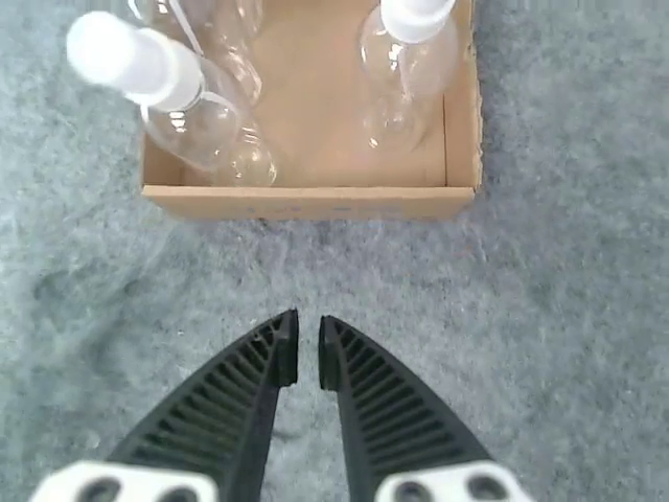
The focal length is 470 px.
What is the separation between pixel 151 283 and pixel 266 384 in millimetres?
192

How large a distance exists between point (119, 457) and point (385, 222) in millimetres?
215

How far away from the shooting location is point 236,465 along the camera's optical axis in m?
0.08

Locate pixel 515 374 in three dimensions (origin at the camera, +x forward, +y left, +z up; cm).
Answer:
(26.0, -9.5, -6.8)

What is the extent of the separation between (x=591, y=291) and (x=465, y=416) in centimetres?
10.3

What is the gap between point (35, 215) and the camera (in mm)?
277

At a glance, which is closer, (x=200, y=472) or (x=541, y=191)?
(x=200, y=472)

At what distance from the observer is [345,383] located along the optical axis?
10.6 centimetres

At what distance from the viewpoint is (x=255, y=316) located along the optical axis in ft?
0.89

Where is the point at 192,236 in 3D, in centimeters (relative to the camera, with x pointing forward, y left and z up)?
(27.8, 8.9, 0.9)

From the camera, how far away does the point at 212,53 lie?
0.971ft

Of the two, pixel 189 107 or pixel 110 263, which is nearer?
pixel 189 107

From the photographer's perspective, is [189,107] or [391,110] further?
[391,110]

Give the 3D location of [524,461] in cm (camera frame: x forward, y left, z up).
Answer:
(25.4, -9.7, -11.2)

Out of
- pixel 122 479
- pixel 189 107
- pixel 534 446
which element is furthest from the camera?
pixel 534 446

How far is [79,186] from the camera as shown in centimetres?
28.1

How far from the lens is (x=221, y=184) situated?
243mm

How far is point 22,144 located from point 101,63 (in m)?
0.20

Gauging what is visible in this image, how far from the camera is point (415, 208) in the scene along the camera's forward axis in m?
0.24

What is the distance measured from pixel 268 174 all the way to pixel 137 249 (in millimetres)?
88

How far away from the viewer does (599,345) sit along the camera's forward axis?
265 mm

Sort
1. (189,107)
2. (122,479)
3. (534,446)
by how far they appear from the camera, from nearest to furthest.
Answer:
(122,479)
(189,107)
(534,446)

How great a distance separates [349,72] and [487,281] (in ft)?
0.50
